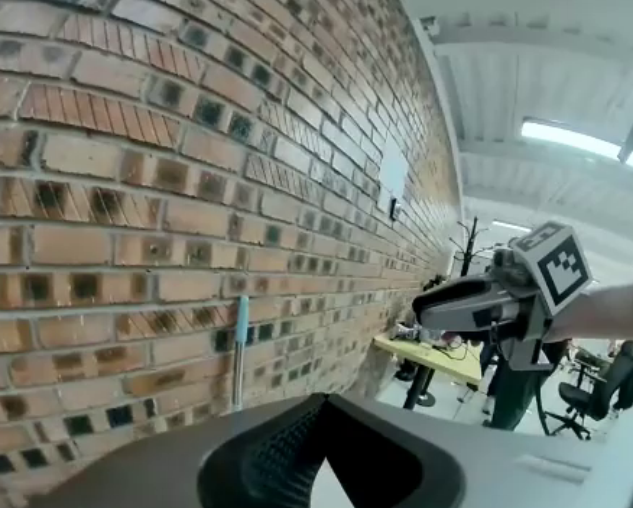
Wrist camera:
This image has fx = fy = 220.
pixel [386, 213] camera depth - 0.937 meters.
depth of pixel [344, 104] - 0.592 meters.
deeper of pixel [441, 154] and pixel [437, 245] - Pixel [437, 245].
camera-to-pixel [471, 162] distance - 2.809 meters.
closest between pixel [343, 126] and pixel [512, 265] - Pixel [512, 265].
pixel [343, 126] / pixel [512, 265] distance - 0.572 meters.
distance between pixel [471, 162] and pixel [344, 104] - 3.282 meters.
